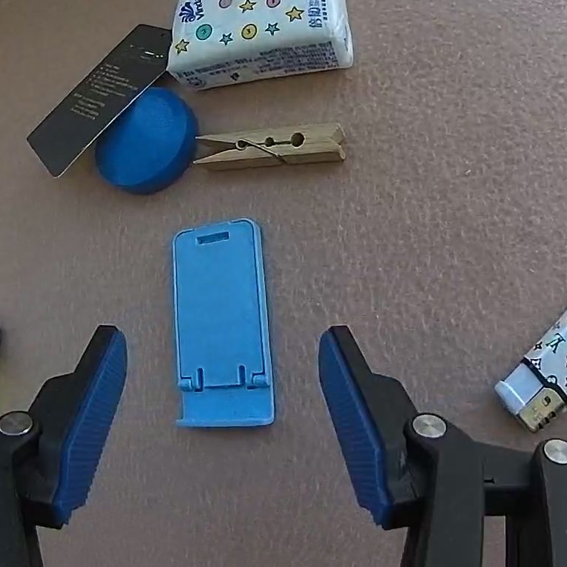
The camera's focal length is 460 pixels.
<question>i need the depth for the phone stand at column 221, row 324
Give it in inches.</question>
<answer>6.6 in</answer>
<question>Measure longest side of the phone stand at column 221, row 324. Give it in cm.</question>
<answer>7.8 cm</answer>
